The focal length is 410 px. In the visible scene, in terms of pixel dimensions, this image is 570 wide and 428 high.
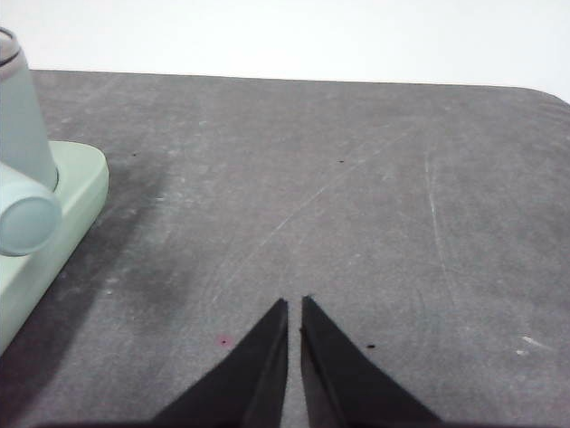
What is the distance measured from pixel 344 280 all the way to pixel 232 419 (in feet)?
0.78

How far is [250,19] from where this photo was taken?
0.63 m

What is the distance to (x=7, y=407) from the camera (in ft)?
0.69

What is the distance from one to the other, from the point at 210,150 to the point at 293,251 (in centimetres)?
19.3

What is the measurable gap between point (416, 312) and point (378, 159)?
224 millimetres

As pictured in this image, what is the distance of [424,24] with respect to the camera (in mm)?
628

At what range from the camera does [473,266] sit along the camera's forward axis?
0.32 m

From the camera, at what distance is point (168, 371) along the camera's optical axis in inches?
9.18

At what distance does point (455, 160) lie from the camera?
46.3cm

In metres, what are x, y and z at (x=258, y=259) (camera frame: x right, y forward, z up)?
(-0.020, 0.314, -0.035)

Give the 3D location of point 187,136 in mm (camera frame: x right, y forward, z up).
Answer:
(-115, 487, 92)

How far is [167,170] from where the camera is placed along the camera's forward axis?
419 millimetres

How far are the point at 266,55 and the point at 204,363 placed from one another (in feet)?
1.79

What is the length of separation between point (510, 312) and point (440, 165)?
0.702 ft

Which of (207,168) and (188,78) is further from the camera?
(188,78)

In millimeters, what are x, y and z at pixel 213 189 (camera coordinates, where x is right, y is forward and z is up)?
(-68, 393, 23)

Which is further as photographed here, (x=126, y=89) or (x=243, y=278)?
(x=126, y=89)

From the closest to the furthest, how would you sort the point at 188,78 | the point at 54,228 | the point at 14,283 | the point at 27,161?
the point at 54,228
the point at 14,283
the point at 27,161
the point at 188,78

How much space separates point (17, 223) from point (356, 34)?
23.53 inches

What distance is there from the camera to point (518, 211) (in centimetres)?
38.1

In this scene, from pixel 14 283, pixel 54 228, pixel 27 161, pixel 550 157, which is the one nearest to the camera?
pixel 54 228

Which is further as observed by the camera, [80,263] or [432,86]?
[432,86]

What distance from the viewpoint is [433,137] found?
0.51m
